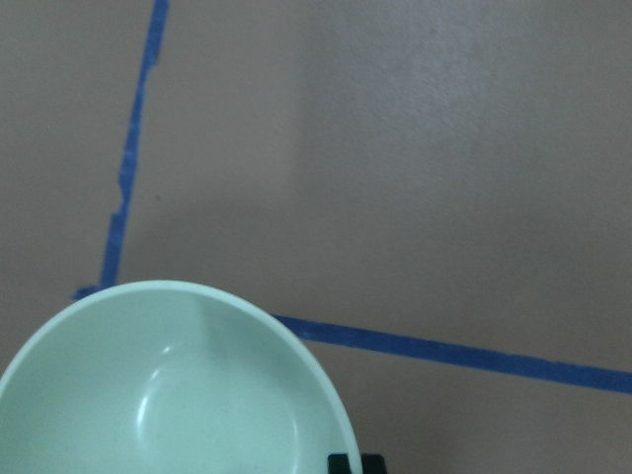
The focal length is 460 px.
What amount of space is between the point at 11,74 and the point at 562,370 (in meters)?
0.339

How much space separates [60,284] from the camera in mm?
248

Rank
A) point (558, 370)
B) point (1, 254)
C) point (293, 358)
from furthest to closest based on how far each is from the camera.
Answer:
point (1, 254) > point (558, 370) > point (293, 358)

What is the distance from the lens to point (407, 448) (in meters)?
0.218

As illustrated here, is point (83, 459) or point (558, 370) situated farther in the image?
point (558, 370)

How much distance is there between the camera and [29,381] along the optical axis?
181 millimetres

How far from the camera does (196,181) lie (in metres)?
0.246

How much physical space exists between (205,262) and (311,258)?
5.6 cm

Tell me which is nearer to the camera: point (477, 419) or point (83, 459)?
point (83, 459)

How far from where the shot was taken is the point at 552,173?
8.88 inches

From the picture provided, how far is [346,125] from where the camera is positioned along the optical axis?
9.46 inches

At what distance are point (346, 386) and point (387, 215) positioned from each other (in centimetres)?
8.8

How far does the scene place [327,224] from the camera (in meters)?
0.235

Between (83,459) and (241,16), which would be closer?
(83,459)

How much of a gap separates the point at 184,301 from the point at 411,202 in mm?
120

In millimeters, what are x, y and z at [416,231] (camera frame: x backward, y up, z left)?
(-230, 2, -50)

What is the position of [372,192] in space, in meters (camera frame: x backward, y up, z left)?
(-0.235, 0.022, -0.029)

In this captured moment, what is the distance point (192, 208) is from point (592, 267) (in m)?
0.203

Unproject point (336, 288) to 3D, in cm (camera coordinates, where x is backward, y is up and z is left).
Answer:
(-23.1, -2.7, -1.0)

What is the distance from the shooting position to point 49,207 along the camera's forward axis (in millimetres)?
254

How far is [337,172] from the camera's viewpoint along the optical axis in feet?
0.781

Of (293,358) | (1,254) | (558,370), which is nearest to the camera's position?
(293,358)

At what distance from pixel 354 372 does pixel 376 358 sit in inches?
0.52
